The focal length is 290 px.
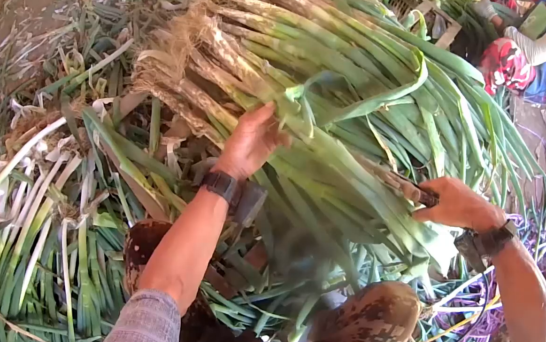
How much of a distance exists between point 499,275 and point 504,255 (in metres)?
0.033

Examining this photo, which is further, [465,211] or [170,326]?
[465,211]

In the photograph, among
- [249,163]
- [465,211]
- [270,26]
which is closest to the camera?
[465,211]

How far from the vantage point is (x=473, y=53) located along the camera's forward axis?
3.414 feet

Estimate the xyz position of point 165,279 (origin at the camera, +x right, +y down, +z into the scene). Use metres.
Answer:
(-0.143, 0.143, 0.342)

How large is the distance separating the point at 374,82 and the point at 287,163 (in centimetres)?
24.5

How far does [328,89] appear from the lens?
588mm

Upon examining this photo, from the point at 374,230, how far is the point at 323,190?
0.415 ft

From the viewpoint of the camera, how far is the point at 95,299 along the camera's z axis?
0.675 metres

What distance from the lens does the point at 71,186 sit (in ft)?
2.396

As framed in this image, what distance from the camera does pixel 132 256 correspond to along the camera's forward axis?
0.416m

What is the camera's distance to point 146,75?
2.241 ft

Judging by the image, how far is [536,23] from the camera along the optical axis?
65.3 centimetres

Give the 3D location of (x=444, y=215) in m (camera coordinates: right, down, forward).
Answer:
(0.241, 0.069, 0.357)

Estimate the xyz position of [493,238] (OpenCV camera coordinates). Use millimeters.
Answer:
(291, 102, 300)

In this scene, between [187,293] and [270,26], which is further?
[270,26]

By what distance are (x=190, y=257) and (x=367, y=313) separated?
27.3 cm

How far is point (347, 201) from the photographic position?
1.723 ft

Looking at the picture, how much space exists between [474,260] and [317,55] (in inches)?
19.69

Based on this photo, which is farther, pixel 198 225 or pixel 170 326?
pixel 198 225

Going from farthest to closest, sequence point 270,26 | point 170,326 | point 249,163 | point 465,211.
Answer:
point 270,26
point 249,163
point 465,211
point 170,326

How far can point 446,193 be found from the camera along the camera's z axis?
36.8 cm

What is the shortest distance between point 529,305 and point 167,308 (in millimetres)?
459
